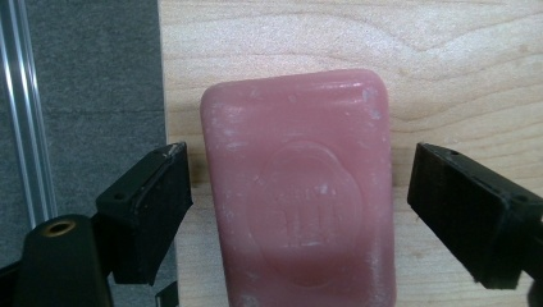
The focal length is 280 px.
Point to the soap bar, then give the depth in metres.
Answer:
[297,197], 0.074 metres

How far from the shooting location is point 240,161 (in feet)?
0.24

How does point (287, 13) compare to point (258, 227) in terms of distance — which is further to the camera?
point (287, 13)

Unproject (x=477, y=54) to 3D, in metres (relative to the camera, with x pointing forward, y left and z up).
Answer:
(0.097, -0.073, 0.035)

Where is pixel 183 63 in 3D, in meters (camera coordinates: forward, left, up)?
(0.098, 0.031, 0.032)

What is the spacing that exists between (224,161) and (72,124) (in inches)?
34.55

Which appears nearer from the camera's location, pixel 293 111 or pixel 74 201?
pixel 293 111

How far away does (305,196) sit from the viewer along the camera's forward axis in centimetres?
7.4

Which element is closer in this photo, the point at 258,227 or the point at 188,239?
the point at 258,227

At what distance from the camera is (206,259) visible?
0.11 metres

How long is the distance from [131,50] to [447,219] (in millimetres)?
831

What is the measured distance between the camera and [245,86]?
0.07 metres

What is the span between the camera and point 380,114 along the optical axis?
0.07 m

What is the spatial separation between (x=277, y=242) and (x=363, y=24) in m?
0.08

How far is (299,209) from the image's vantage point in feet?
0.24

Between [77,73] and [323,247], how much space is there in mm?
887

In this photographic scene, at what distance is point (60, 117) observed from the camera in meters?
0.76

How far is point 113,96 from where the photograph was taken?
0.75 metres
